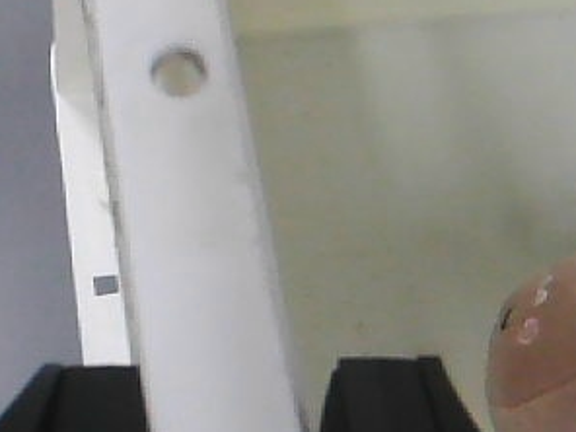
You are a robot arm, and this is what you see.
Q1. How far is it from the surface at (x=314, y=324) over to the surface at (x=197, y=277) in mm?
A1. 227

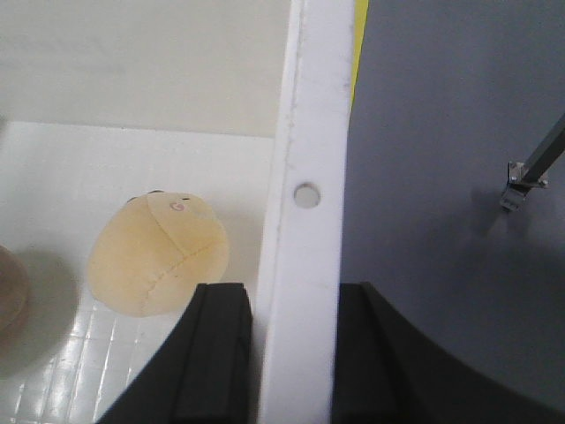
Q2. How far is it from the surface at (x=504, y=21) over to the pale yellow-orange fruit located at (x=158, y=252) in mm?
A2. 1527

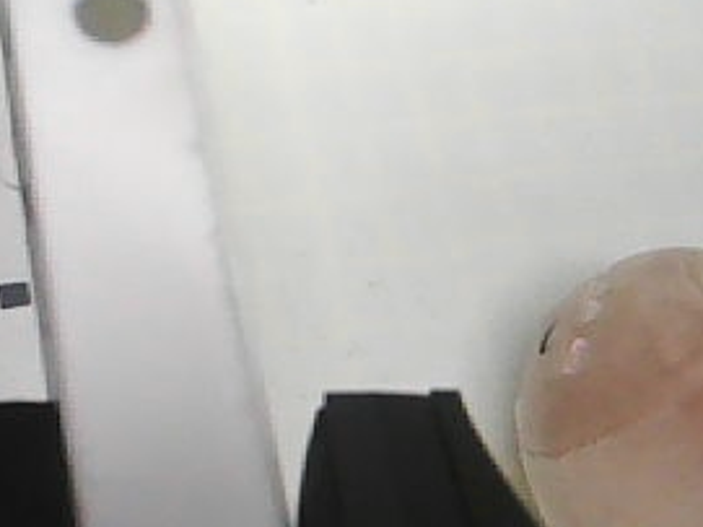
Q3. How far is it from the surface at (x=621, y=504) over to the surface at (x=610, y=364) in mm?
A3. 29

